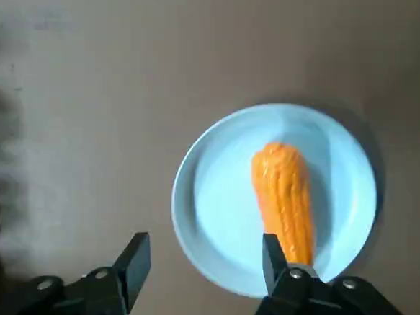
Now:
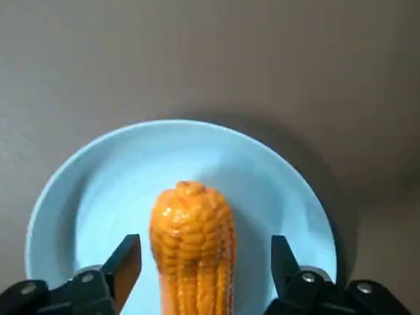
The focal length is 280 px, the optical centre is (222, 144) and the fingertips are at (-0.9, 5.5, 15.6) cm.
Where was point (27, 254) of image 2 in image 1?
[172, 204]
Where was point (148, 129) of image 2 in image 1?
[239, 116]
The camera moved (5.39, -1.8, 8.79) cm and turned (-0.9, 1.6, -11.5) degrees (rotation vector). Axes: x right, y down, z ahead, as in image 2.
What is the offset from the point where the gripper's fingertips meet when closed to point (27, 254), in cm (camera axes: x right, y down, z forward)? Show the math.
Same point in image 1: (172, 204)
Lens distortion: small
Without the rotation = (172, 204) rotated by (0.9, -1.6, 11.5) degrees = (154, 188)
Disparity in x = 154 − 27 = 127 px
Pixels from centre = 154 − 222 = -68 px
Depth = (focal length × move right − pixels from centre × move ahead) ÷ disparity = (280 × 5.39 − (-68) × 8.79) ÷ 127 = (1509.2 − (-597.72)) ÷ 127 = 2106.92 ÷ 127 = 16.6 cm
Right of the camera ≈ -11.7 cm
Down from the camera ≈ 6.6 cm
Offset = (right, down, depth) − fingertips = (-11.7, 6.6, 16.6) − (-0.9, 5.5, 15.6) = (-10.8, 1.1, 1.0) cm
Between the fingers? no
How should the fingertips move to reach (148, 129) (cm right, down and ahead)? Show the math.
Same point in image 1: (239, 116)
Lens distortion: small
Without the rotation = (239, 116) rotated by (0.9, -1.6, 11.5) degrees = (237, 115)
Disparity in x = 237 − 148 = 89 px
Pixels from centre = 237 − 222 = 15 px
Depth = (focal length × move right − pixels from centre × move ahead) ÷ disparity = (280 × 5.39 − 15 × 8.79) ÷ 89 = (1509.2 − 131.85) ÷ 89 = 1377.35 ÷ 89 = 15.5 cm
Right of the camera = (x − centre x) × depth ÷ focal length = (148 − 222) × 15.5 ÷ 280 = -4.1 cm
Down from the camera = (y − centre y) × depth ÷ focal length = (129 − 144) × 15.5 ÷ 280 = -0.8 cm
Offset = (right, down, depth) − fingertips = (-4.1, -0.8, 15.5) − (-0.9, 5.5, 15.6) = (-3.2, -6.3, -0.1) cm
Between the fingers? no
